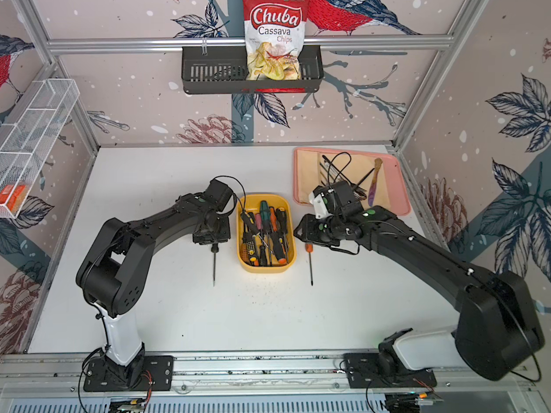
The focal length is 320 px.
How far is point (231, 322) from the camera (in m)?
0.825
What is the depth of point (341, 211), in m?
0.669
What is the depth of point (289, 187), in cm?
110.1
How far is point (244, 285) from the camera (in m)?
0.884
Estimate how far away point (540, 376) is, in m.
0.394
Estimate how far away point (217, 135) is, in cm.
125.9
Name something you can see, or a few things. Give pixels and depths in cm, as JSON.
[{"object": "wooden handled knife", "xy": [378, 161], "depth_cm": 116.4}]
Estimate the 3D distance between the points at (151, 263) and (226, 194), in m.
0.314
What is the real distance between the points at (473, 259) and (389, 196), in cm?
27.8
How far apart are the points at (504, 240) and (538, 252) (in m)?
0.087
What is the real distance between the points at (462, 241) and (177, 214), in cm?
86.9
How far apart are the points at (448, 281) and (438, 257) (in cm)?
4.3
